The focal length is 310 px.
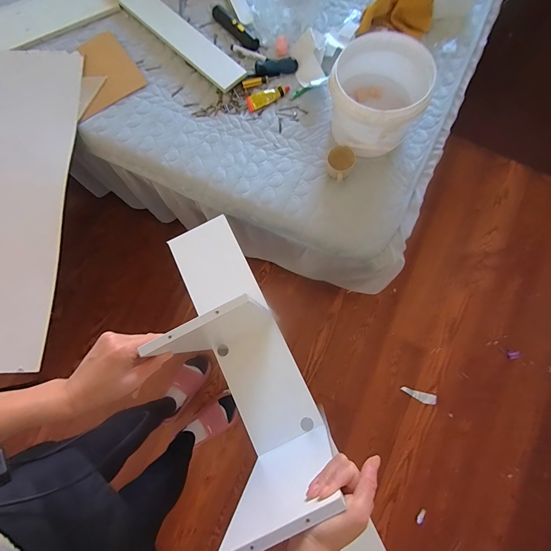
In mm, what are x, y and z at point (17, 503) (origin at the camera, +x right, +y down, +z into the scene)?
(-332, 293, 398)

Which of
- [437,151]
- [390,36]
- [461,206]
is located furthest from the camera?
[461,206]

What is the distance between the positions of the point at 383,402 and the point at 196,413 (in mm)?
624

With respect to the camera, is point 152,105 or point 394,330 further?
point 394,330

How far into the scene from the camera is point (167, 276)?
112.6cm

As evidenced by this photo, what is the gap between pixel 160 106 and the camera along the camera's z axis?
767mm

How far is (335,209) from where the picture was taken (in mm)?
702

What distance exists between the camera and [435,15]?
2.545 feet

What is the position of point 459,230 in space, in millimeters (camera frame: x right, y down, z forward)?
(698, -172, 1171)

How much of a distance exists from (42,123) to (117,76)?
8.24 inches

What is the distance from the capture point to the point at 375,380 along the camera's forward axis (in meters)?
1.062

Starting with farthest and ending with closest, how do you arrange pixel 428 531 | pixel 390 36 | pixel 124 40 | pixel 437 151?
pixel 428 531, pixel 124 40, pixel 437 151, pixel 390 36

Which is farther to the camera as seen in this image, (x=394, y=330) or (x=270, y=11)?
(x=394, y=330)

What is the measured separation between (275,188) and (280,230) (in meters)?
0.097

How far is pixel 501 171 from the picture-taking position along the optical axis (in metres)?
1.221

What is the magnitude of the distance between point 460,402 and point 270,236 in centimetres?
85.0

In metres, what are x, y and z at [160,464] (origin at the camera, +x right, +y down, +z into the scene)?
(-0.263, 0.434, 0.709)

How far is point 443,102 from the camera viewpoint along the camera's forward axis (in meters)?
0.744

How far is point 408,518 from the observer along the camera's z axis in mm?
973

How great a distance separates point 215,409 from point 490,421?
3.006 feet

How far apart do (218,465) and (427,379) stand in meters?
0.758

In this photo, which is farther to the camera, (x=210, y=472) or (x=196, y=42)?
(x=210, y=472)

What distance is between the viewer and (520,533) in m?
0.973
